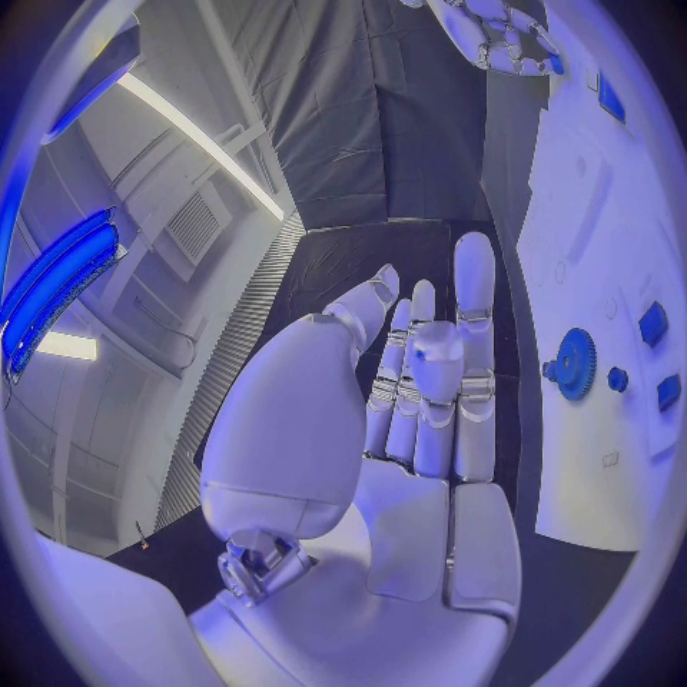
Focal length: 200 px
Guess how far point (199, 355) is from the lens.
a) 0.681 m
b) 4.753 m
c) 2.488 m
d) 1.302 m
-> d
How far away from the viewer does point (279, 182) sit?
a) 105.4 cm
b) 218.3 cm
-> b
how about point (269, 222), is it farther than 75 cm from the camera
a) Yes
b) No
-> a
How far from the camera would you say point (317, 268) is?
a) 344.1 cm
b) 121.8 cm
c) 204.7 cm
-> b
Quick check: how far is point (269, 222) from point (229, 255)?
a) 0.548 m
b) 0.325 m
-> a
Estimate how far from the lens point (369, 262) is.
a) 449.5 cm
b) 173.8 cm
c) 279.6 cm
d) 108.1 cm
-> d
